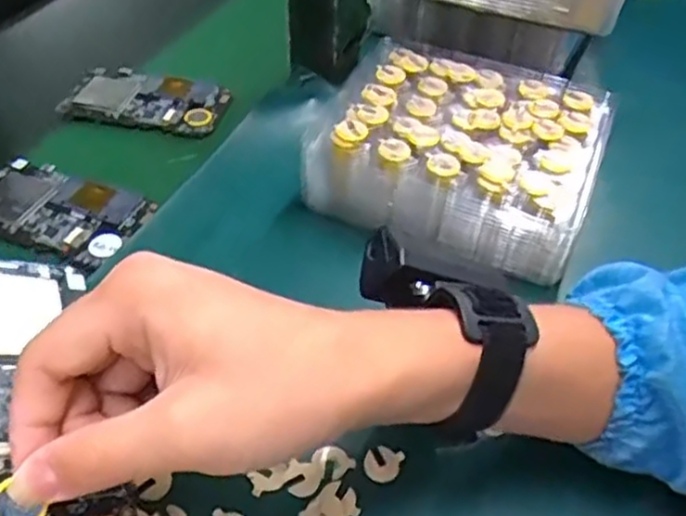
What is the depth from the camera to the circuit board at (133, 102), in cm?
55.5
